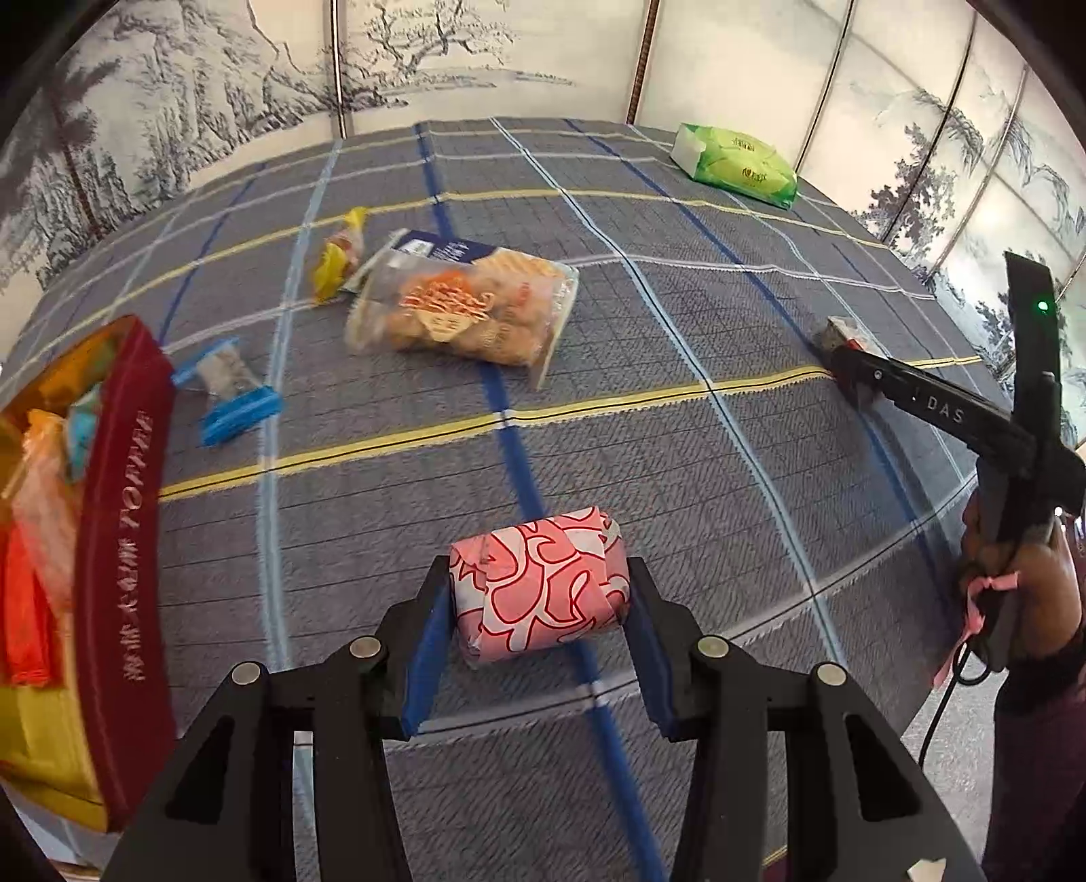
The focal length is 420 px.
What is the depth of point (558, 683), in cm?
12.1
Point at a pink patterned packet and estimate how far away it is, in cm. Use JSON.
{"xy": [537, 583], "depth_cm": 10.0}
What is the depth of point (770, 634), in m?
0.134
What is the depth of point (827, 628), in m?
0.136
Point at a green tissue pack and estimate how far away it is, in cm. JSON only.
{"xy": [718, 157], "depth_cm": 32.5}
